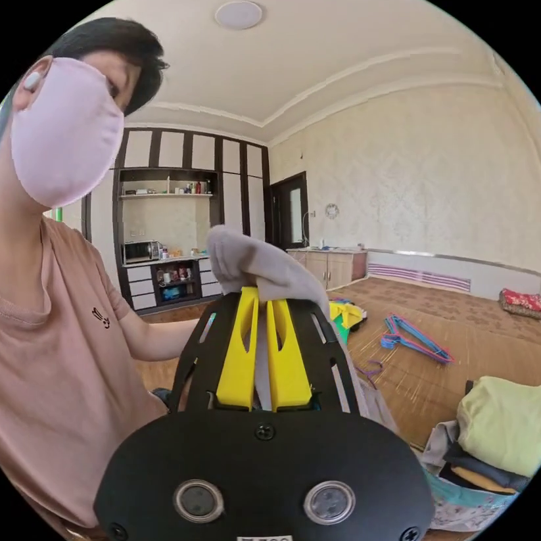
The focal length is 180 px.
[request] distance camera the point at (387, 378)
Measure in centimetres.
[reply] Its depth is about 50.5 centimetres.
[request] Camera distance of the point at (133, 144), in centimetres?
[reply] Its depth is about 222.8 centimetres.
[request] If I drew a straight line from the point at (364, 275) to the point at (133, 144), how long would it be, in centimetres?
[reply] I'd say 429.8 centimetres.
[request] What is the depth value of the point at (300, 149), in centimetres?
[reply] It's about 316.2 centimetres away.
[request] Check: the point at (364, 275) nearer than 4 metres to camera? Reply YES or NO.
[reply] YES
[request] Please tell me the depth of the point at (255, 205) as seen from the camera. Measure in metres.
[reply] Maybe 3.841 metres.
